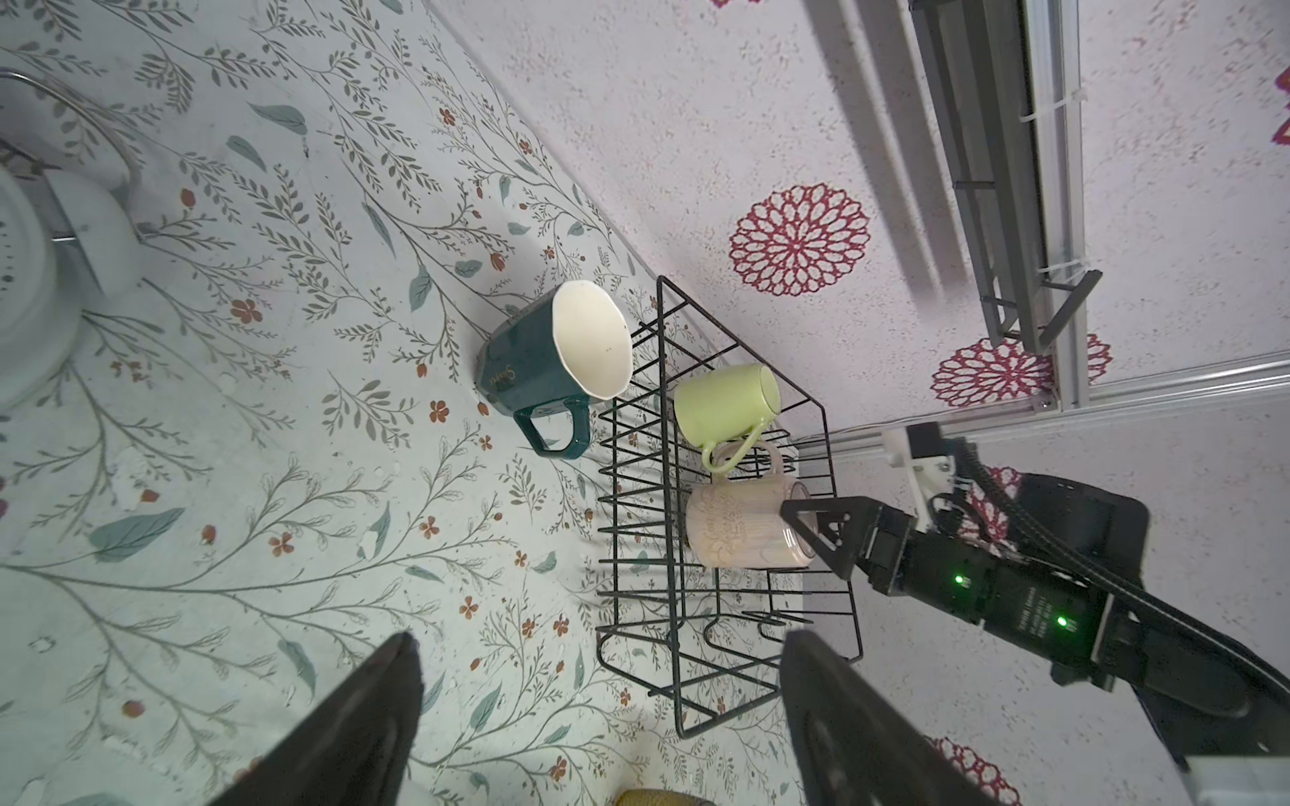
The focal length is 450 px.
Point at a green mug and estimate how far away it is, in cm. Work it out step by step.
Location: (727, 401)
Edges: (683, 435), (780, 400)
Apparent span = √((780 - 683)² + (435 - 400)²) = 103 px
True span ≈ 11.6 cm
Distance from the camera = focal length × true span / apparent span = 450 × 11.6 / 103 = 50.7 cm
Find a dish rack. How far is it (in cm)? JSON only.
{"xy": [696, 625], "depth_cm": 53.1}
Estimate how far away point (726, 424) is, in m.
0.51
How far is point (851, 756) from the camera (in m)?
0.07
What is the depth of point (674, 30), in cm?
43.6
